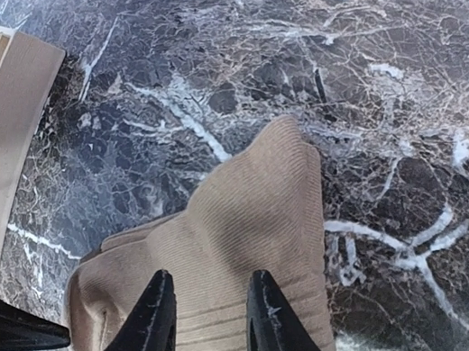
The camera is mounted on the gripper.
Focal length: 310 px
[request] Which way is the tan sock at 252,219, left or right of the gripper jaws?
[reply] right
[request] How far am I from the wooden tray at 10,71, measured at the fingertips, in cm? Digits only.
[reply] 22.9
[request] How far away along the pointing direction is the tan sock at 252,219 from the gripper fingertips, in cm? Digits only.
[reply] 3.0
